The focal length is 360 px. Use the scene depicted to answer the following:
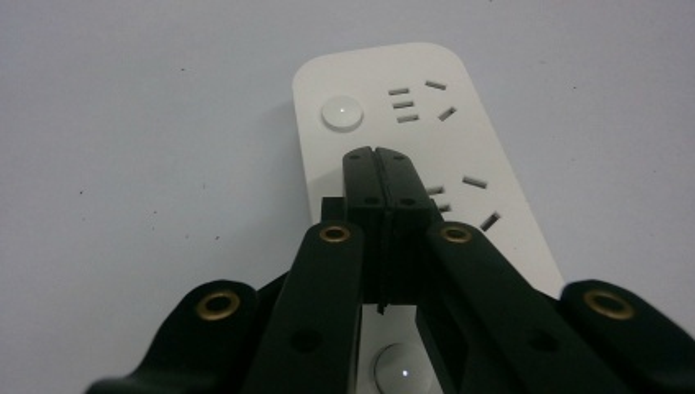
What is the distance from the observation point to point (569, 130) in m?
0.16

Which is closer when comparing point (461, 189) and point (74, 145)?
point (461, 189)

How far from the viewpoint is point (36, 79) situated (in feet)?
0.59

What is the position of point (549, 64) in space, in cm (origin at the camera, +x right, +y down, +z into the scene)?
(10.4, -6.8, 18.1)

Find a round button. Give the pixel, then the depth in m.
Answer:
(341, 112), 0.125 m

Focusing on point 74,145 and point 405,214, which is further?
point 74,145

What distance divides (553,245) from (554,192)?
0.079 ft

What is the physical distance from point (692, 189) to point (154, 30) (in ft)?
0.89

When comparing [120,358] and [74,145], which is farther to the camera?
[74,145]

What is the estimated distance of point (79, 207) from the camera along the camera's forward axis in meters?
0.15

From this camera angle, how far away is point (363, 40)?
0.623ft

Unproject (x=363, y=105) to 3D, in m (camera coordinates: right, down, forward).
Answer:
(0.006, -0.033, 0.129)

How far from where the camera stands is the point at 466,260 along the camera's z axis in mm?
69

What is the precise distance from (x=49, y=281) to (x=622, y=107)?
256mm

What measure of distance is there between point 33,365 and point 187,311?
106mm

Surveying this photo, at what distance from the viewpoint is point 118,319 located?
12.6 centimetres

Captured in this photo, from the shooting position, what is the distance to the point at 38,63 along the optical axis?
0.608 feet

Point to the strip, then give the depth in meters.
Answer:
(492, 140), 0.120 meters

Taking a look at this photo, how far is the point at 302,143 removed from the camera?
0.12 meters
